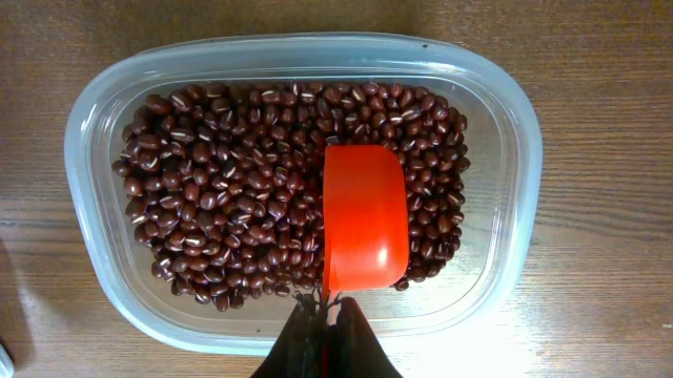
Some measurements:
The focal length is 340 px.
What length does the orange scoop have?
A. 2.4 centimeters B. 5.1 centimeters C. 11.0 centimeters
B. 5.1 centimeters

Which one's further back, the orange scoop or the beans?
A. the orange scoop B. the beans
B. the beans

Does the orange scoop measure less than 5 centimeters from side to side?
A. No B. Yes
B. Yes

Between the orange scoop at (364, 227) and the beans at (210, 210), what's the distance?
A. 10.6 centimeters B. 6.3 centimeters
B. 6.3 centimeters

